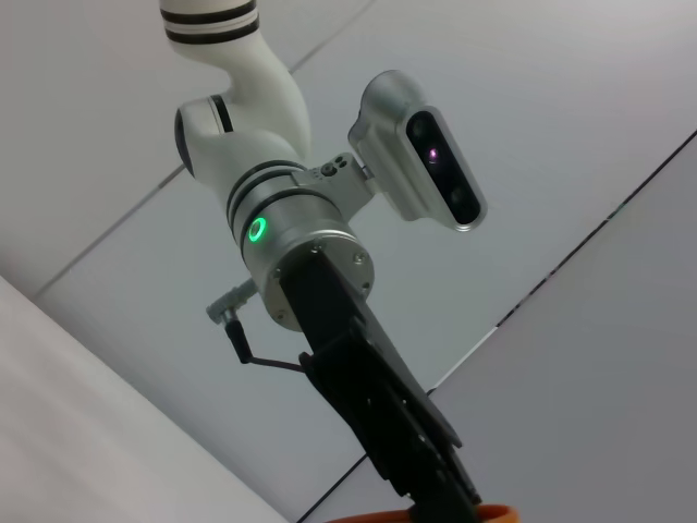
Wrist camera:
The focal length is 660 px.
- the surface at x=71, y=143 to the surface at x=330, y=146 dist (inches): 10.6
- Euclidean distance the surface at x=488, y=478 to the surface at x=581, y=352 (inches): 7.0
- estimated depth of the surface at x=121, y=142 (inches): 26.9
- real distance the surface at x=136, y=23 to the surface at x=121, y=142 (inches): 4.7
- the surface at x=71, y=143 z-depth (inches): 26.4
